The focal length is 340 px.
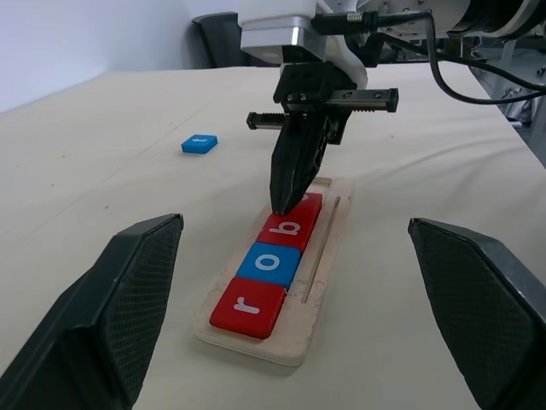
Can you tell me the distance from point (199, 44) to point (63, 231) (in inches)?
40.52

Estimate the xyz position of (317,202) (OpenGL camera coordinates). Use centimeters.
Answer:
(3.2, 0.3, -24.0)

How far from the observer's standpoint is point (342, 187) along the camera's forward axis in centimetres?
26.9

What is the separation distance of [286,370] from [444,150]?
27.4 cm

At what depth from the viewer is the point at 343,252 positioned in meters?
0.22

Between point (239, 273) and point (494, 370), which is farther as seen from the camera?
point (239, 273)

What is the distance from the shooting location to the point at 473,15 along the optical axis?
245 millimetres

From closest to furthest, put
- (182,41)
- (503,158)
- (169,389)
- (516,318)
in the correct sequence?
(516,318) < (169,389) < (503,158) < (182,41)

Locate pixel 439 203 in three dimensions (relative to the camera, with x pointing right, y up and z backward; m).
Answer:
(0.128, 0.002, -0.257)

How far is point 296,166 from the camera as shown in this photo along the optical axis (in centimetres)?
21.6

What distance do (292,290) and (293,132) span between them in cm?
10.2

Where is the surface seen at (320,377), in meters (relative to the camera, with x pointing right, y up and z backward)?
(0.022, -0.079, -0.154)

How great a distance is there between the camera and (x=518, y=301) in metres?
0.06

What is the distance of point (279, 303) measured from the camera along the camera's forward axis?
0.17 metres

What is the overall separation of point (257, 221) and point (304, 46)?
0.393 ft

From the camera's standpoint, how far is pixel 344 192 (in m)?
0.26

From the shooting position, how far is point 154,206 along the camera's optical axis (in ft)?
0.94

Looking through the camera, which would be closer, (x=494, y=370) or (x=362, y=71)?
(x=494, y=370)

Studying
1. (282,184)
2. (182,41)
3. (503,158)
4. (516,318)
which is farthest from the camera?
(182,41)

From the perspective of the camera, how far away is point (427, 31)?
209mm

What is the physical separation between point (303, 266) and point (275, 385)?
0.214 ft

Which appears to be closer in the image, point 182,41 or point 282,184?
point 282,184

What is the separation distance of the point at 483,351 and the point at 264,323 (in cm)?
10.4
